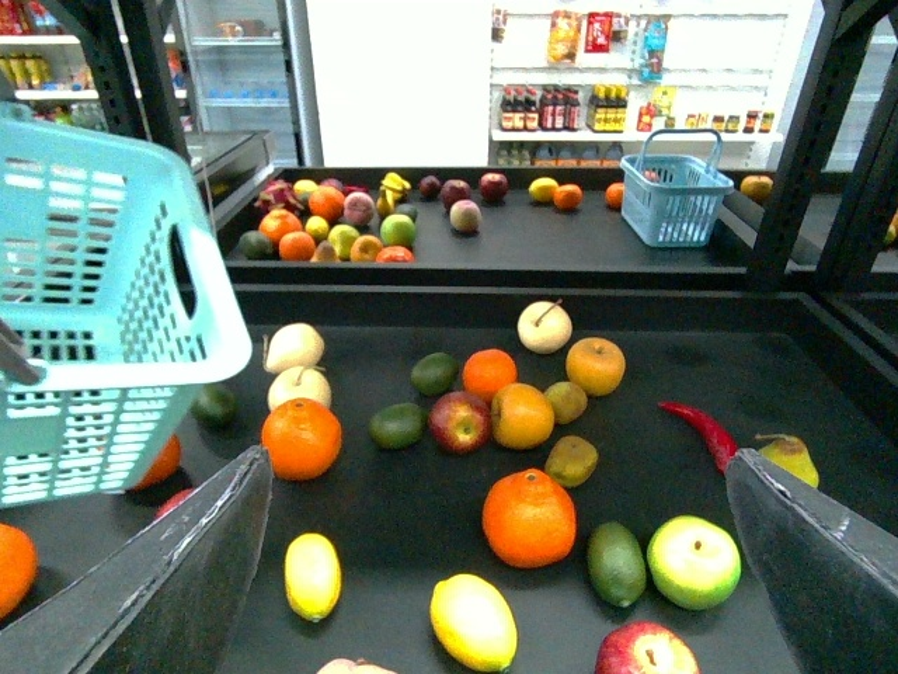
> Tell me how wide the smaller yellow oval fruit seen at x=312, y=573 is.
The smaller yellow oval fruit seen at x=312, y=573 measures 2.2 inches across.
> Give the depth of the smaller yellow oval fruit seen at x=312, y=573 relative to the camera.
The depth at the smaller yellow oval fruit seen at x=312, y=573 is 20.9 inches.
> distance the red chili seen at x=714, y=433 and the lemon seen at x=476, y=621
In the real scene, the red chili seen at x=714, y=433 and the lemon seen at x=476, y=621 are separated by 16.0 inches, point to point.
> Which one is deeper in the image, the lemon seen at x=476, y=621 or the red chili seen at x=714, y=433?
Of the red chili seen at x=714, y=433 and the lemon seen at x=476, y=621, the camera is farther from the red chili.
